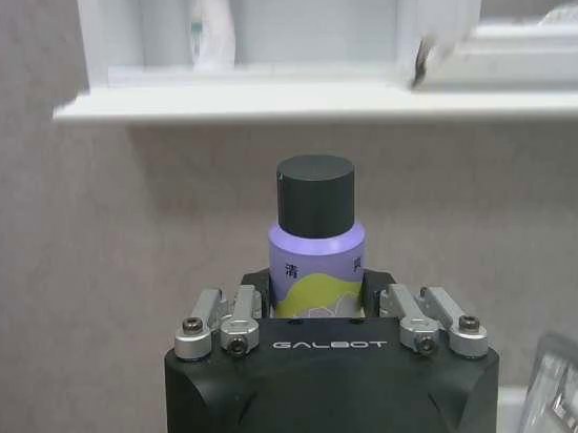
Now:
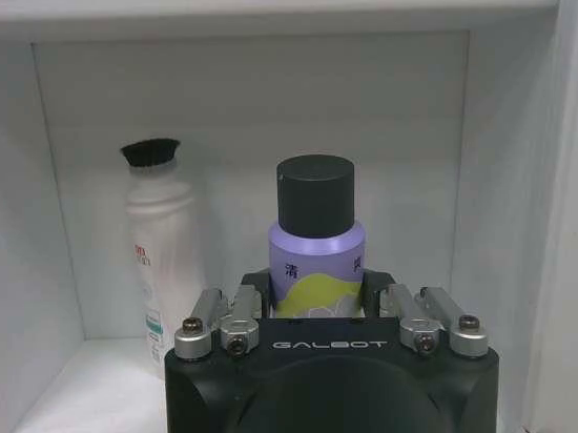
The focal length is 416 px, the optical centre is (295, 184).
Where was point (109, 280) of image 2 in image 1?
[168, 17]
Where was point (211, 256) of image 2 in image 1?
[235, 0]
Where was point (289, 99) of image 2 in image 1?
out of view
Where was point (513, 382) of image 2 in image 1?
[412, 19]
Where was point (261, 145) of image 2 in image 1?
out of view
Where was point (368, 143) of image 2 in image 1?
out of view
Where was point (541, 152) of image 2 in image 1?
out of view
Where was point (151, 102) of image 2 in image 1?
out of view
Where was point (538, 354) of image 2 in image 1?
out of view
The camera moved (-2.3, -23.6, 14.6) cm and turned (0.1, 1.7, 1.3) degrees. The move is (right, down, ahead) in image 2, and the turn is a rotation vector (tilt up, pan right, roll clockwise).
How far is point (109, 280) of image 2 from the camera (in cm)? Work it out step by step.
In image 1: (168, 17)
Lens distortion: small
Corrected for the turn = (168, 17) rotated by (-0.1, -1.7, -1.3) degrees = (151, 19)
Shift in y = 19 - 280 = -261 px
Pixels from centre = 19 - 184 = -165 px
Depth = (focal length * move down - pixels from centre * move ahead) / shift = (416 * (-23.6) - (-165) * 14.6) / (-261) = (-9817.6 - (-2409)) / (-261) = -7408.6 / (-261) = 28.4 cm
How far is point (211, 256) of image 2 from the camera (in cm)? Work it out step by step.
In image 1: (235, 0)
Lens distortion: small
Corrected for the turn = (235, 0) rotated by (-0.1, -1.7, -1.3) degrees = (218, 2)
Shift in y = 2 - 256 = -254 px
Pixels from centre = 2 - 184 = -182 px
Depth = (focal length * move down - pixels from centre * move ahead) / shift = (416 * (-23.6) - (-182) * 14.6) / (-254) = (-9817.6 - (-2657.2)) / (-254) = -7160.4 / (-254) = 28.2 cm
